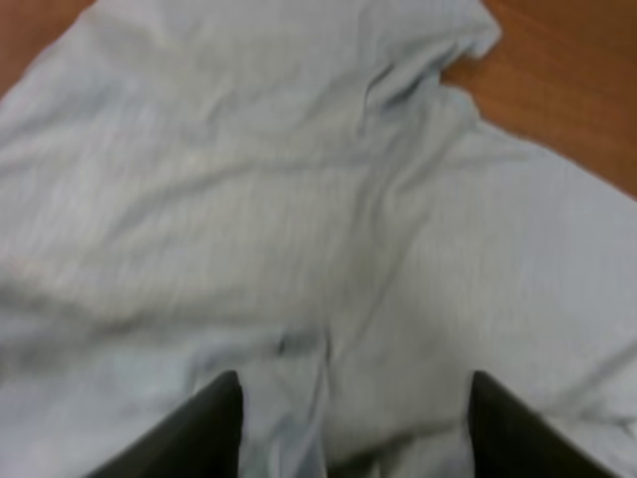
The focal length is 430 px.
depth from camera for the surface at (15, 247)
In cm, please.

Around 16.6 centimeters.

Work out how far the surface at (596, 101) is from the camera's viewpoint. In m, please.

Roughly 0.295 meters from the viewpoint.

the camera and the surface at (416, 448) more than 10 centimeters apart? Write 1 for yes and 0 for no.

1

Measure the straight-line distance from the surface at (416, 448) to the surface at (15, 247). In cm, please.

About 19.5 centimeters, straight-line.

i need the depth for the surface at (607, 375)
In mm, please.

About 268 millimeters.

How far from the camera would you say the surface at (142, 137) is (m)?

That's 0.185 meters.

